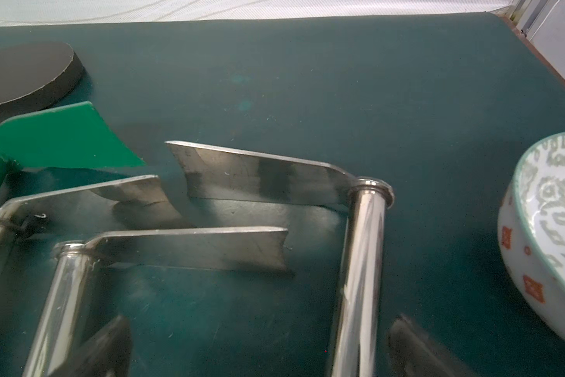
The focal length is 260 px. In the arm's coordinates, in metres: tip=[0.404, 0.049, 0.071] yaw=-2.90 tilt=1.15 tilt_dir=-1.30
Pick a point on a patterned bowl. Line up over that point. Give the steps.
Patterned bowl: pixel (560, 211)
Spot straight below the gripper: (262, 357)
Gap right in the picture ~ 0.173 m
Gap up in the picture ~ 0.064 m
Picture right, in the arm's axes = (cos(yaw), sin(yaw)) = (cos(-2.90), sin(-2.90)) = (-0.971, -0.239)
Picture up, in the arm's axes = (-sin(yaw), cos(yaw)) = (0.239, -0.971)
Move = gap right * picture right + gap up * picture up = 0.173 * (-0.971, -0.239) + 0.064 * (0.239, -0.971) = (-0.153, -0.103) m
Target = tip + move = (0.404, 0.049) + (-0.153, -0.103) = (0.251, -0.054) m
Distance to move = sqrt((-0.153)**2 + (-0.103)**2) = 0.184 m
Lined up to begin with (within 0.02 m)? 0.184 >= 0.02, so no
